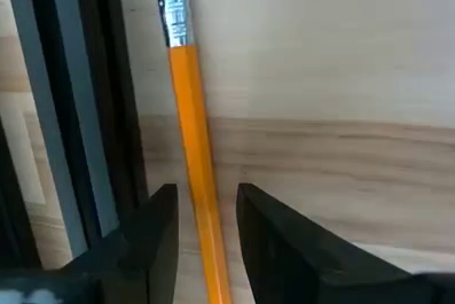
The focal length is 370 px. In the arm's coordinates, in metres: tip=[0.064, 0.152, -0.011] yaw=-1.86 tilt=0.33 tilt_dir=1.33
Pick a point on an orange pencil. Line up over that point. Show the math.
Orange pencil: pixel (195, 133)
Going straight down, the gripper lands at: (210, 201)
Gap right in the image ≈ -0.005 m
Gap up in the image ≈ 0.021 m
Image right, in the arm's axes = (cos(yaw), sin(yaw)) = (cos(-1.86), sin(-1.86)) = (-0.285, -0.958)
Image up, in the arm's axes = (-sin(yaw), cos(yaw)) = (0.958, -0.285)
Move = gap right * image right + gap up * image up = -0.005 * (-0.285, -0.958) + 0.021 * (0.958, -0.285) = (0.022, -0.001) m
Target = tip + move = (0.064, 0.152) + (0.022, -0.001) = (0.086, 0.151) m
Distance to move = sqrt(0.022^2 + (-0.001)^2) = 0.022 m
Lined up before moving (within 0.02 m)? 0.022 >= 0.02, so no
